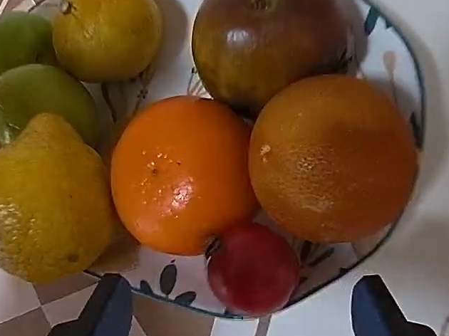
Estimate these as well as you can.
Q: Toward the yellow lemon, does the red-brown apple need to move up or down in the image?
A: Down
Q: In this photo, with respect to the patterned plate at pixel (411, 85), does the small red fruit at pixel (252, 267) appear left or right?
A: Left
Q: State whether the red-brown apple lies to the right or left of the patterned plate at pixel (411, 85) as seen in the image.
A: Left
